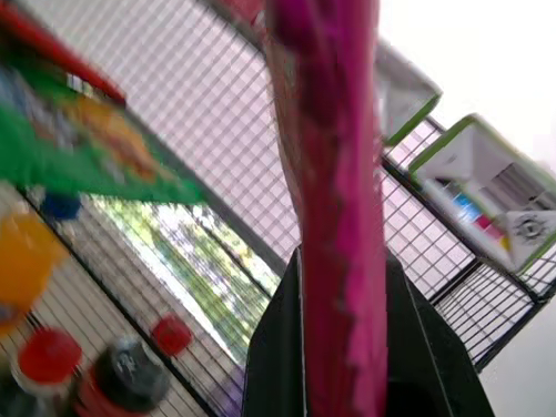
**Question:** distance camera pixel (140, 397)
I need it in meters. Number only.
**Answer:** 0.306

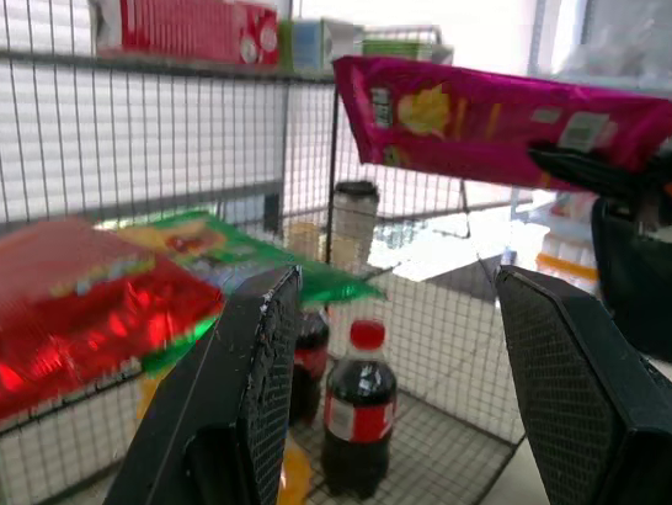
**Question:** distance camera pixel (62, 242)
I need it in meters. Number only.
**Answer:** 0.246

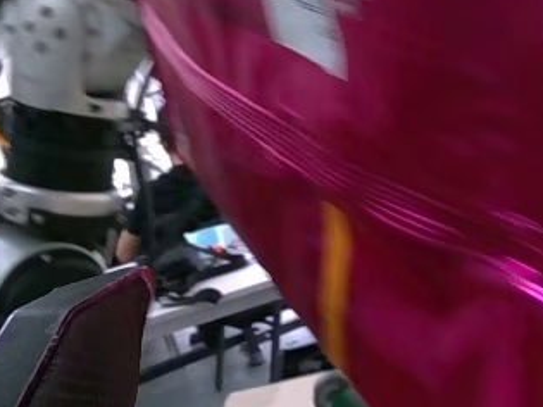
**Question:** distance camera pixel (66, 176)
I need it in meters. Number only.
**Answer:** 0.356

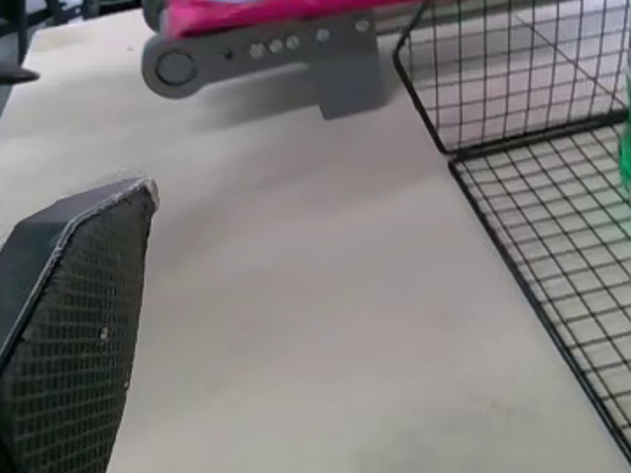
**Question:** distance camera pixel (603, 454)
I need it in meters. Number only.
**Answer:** 0.246

